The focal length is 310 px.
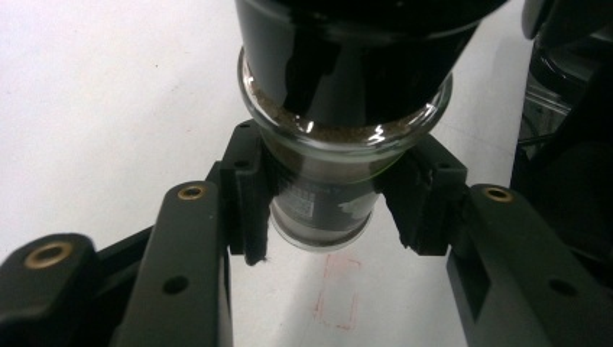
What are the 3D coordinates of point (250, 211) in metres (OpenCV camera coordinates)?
(-0.015, 0.011, 0.086)

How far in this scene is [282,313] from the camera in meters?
0.197

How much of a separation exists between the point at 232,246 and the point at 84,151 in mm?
204

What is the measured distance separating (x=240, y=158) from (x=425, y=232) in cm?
5.7

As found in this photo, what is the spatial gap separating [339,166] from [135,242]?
53mm

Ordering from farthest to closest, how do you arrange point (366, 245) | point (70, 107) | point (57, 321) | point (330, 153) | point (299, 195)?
point (70, 107)
point (366, 245)
point (299, 195)
point (330, 153)
point (57, 321)

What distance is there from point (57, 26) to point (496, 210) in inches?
14.41

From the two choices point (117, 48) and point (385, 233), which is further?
point (117, 48)

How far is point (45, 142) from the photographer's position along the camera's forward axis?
0.757ft

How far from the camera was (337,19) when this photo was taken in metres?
0.049

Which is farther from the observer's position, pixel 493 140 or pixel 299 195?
pixel 493 140

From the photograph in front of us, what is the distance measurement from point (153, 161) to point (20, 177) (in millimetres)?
89

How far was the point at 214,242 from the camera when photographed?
6.3 cm

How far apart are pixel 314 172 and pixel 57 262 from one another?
5.9 cm

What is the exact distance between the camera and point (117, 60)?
27.1 centimetres

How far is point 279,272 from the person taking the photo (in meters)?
0.208

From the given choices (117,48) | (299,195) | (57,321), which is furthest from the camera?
(117,48)

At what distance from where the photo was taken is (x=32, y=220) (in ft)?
0.677

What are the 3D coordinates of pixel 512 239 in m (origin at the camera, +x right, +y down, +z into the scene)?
(0.042, 0.013, 0.063)

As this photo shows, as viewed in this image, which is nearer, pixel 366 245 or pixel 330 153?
pixel 330 153

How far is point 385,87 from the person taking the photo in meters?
0.061

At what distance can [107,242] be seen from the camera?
205 millimetres

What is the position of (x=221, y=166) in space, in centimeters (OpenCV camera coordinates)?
(-2.3, -0.2, 8.6)
